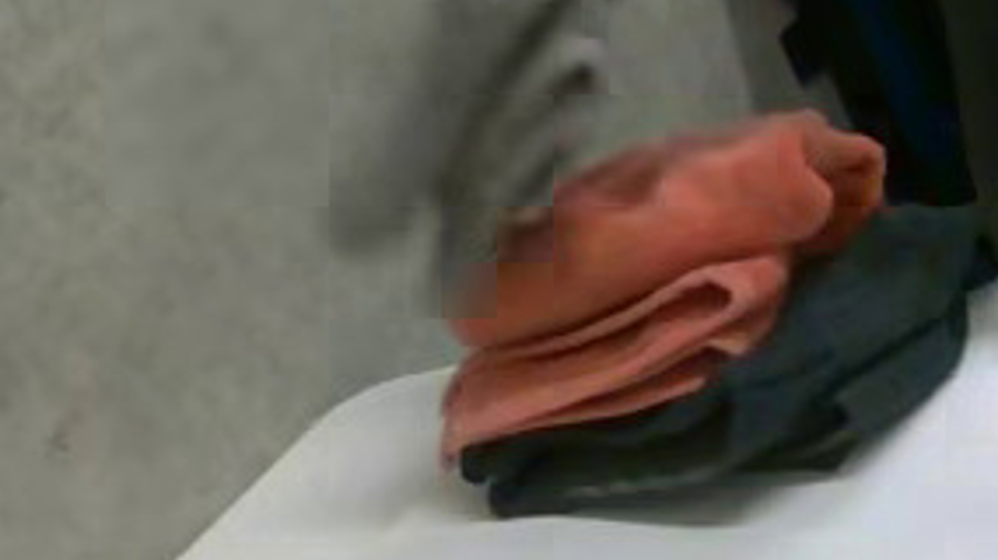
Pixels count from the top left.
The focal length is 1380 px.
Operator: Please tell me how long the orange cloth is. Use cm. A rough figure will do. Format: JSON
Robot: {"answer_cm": 21}
